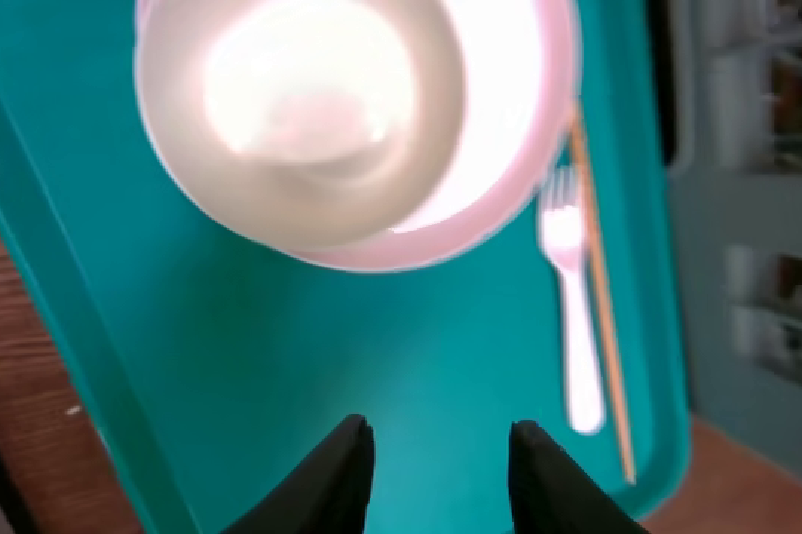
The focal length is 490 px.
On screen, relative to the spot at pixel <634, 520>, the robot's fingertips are higher.
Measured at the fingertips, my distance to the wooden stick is 7.7 inches.
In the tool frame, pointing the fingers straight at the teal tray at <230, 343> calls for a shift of 4.2 inches left and 2.7 inches down.
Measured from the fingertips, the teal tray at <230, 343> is 7.1 inches away.
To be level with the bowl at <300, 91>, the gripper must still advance 6.3 inches.
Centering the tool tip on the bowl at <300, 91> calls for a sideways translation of 2.5 inches left.
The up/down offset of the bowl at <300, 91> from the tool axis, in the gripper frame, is 1.9 inches up.
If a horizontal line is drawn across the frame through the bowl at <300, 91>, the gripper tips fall below it.
